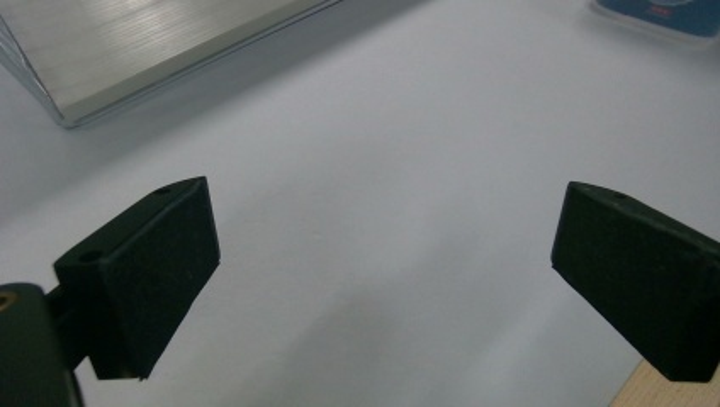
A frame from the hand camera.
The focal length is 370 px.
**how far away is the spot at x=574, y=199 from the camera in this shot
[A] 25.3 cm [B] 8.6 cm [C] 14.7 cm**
B

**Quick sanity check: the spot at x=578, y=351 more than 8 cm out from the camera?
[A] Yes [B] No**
A

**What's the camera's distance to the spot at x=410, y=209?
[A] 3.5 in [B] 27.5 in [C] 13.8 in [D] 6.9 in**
D

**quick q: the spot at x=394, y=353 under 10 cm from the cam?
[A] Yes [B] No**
B

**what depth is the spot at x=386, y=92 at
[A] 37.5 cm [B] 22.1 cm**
B

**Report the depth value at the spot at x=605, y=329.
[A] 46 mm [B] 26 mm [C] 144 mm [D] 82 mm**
C

